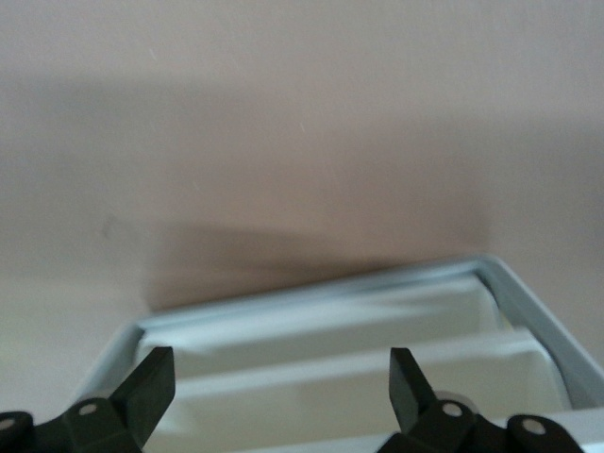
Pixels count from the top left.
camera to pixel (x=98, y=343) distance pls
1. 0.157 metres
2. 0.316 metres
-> 2
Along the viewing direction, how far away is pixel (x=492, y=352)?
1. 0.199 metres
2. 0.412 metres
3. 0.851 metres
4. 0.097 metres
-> 1
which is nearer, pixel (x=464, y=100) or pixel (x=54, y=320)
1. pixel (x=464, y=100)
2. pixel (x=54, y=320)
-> 1
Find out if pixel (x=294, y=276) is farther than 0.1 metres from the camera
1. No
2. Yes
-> 2
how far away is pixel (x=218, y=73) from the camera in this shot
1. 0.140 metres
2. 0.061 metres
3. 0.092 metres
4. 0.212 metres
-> 4
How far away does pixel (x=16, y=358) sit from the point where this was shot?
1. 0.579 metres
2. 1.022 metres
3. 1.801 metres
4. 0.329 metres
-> 4
